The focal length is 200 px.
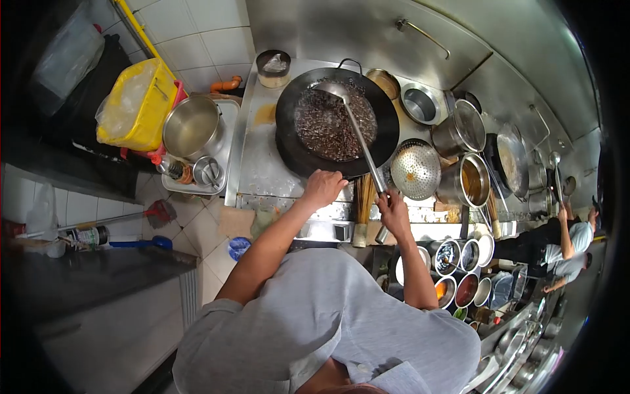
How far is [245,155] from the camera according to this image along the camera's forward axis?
2.588ft

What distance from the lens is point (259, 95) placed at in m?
0.838

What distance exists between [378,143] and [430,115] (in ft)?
1.734

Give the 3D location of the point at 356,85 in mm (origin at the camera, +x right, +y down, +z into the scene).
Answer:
(202, -405, 717)

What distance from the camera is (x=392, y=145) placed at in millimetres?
623

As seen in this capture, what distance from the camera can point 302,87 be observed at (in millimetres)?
704

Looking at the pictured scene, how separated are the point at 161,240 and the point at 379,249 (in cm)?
161.1

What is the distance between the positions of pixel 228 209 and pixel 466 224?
1.073 metres

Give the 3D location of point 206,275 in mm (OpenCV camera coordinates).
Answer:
(-776, 681, 1318)

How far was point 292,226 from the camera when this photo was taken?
1.568 ft

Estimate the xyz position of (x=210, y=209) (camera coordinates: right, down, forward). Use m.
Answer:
(-0.733, 0.172, 1.423)

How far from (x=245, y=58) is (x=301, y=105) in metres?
0.630

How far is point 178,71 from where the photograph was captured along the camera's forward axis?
96.7 cm

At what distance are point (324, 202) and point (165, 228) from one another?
4.854 ft

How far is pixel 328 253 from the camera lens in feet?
1.464

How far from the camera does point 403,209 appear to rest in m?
0.460

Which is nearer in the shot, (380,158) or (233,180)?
(380,158)

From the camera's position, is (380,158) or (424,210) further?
(424,210)

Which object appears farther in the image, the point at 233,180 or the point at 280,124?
the point at 233,180

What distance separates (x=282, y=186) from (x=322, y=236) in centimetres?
24.5

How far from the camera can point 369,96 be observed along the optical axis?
71.6cm
